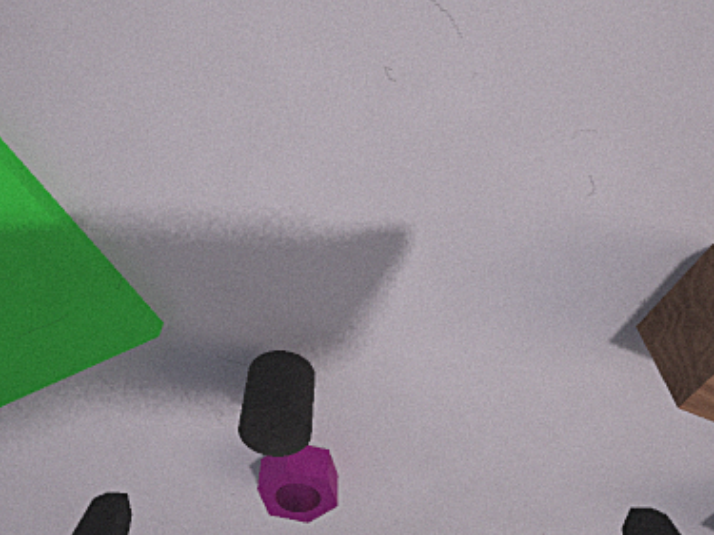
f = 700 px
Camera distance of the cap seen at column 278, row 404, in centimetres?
Approx. 20.8 centimetres.
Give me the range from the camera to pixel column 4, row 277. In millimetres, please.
Approx. 202 millimetres.
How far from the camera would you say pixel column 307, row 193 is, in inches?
Approx. 7.6 inches.
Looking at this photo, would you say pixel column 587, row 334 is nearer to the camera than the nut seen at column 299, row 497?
Yes.
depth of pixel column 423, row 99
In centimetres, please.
Approx. 17.9 centimetres.
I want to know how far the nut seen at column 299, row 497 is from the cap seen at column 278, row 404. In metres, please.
Approx. 0.068 metres.
